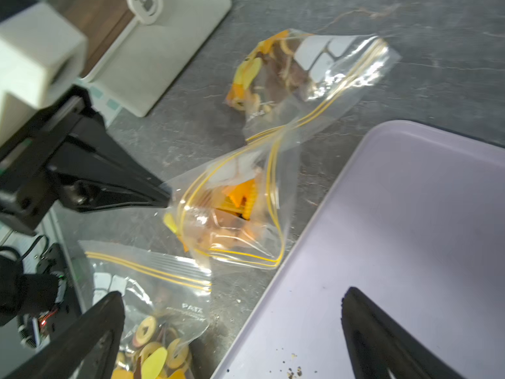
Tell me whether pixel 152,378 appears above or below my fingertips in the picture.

below

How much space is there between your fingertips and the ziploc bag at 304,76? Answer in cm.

25.5 cm

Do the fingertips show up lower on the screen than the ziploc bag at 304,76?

yes

